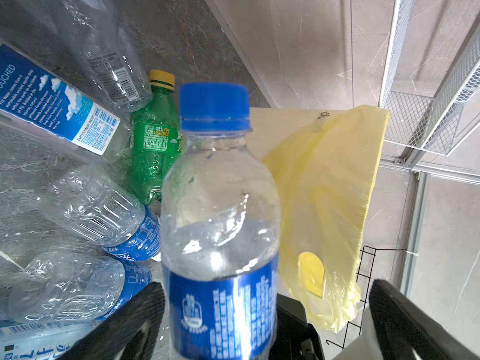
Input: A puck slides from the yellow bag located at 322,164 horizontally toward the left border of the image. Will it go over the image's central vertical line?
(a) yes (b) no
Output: (a)
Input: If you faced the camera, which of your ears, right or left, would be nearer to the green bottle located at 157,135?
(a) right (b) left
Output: (a)
